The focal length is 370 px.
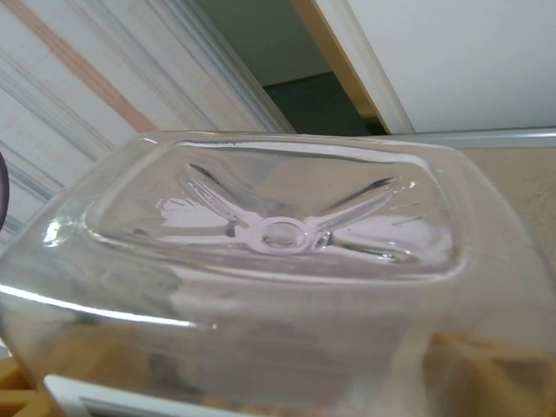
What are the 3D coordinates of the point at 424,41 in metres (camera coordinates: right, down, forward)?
(0.252, -0.289, 0.626)

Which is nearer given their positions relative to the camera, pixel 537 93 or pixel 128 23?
pixel 537 93

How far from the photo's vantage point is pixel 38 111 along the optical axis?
25.58 inches

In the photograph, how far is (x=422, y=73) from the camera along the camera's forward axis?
2.238ft

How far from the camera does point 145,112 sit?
2.501ft

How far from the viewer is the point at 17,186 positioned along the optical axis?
0.643 m

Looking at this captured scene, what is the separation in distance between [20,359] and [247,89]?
2.833ft

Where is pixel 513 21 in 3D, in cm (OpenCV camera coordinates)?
(33.9, -26.8, 52.0)

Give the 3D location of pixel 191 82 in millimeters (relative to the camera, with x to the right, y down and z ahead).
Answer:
(-194, -280, 811)

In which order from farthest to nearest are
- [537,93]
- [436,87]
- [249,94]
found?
[249,94], [436,87], [537,93]

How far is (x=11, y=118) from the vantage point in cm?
62.8

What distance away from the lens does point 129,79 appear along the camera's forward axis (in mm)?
734

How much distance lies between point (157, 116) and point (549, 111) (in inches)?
28.77

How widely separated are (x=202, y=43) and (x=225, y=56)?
56 millimetres

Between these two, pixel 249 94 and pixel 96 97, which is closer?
pixel 96 97

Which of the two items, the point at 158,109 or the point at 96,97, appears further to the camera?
the point at 158,109

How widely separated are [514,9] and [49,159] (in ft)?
2.601

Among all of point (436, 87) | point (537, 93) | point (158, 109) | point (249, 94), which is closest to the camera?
point (537, 93)

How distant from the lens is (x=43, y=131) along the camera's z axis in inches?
25.91

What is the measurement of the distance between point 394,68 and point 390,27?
89mm

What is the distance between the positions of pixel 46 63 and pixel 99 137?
0.493ft

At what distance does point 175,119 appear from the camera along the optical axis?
2.633 ft

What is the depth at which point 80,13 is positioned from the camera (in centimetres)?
66.9
